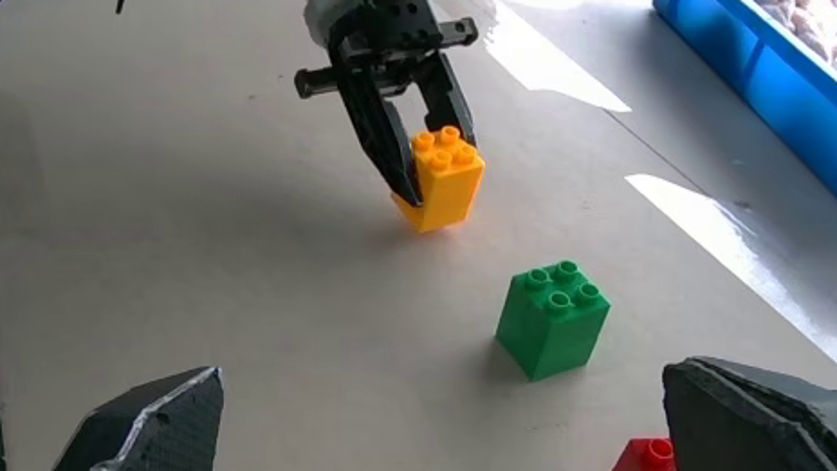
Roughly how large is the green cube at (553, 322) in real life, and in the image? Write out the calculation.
Physical size ≈ 5.1 cm
Edge pixels: (515, 276), (587, 362)
Size in pixels = √((587 - 515)² + (362 - 276)²) = 112 px
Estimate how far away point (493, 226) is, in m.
0.383
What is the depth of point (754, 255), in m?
0.384
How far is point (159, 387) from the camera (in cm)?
9.2
